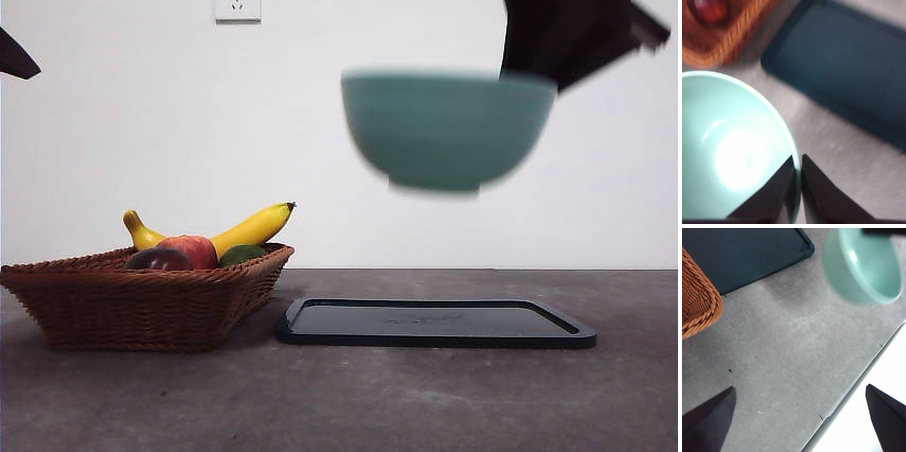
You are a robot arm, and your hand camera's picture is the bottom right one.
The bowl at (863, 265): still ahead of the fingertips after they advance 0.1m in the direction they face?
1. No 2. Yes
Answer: 2. Yes
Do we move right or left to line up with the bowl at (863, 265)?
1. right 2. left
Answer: 1. right
